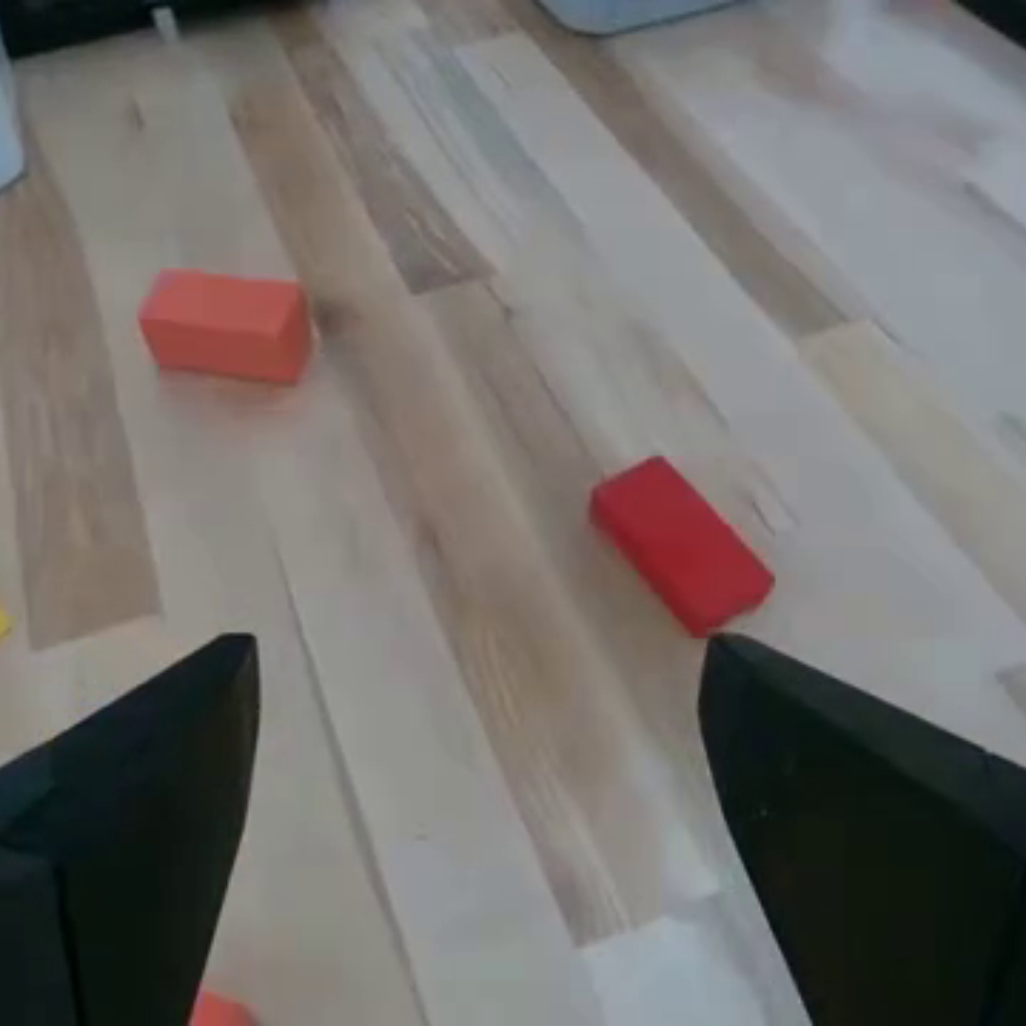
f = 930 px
* **physical length of the red block located at <693, 560>:** 62 mm
* **physical length of the orange block located at <226, 326>:** 68 mm
* **breadth of the orange block located at <226, 326>:** 38 mm
